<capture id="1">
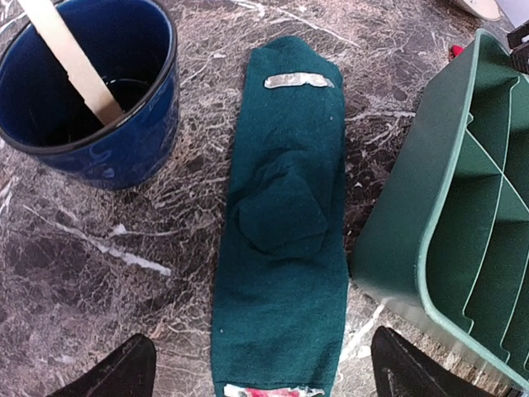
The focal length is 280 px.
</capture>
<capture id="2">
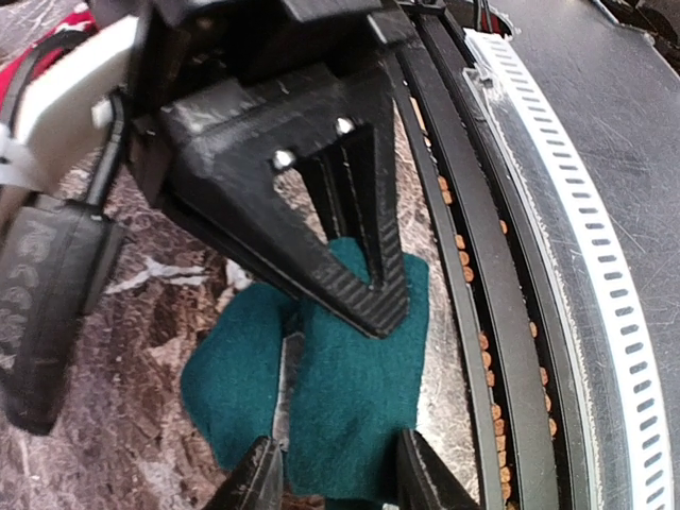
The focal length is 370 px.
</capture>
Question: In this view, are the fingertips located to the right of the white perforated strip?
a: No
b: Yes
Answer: a

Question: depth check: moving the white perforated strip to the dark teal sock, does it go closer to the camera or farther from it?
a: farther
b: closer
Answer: b

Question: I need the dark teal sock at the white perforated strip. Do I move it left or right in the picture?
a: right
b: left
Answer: a

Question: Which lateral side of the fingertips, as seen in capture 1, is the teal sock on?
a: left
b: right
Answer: b

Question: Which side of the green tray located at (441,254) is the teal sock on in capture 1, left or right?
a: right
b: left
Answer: b

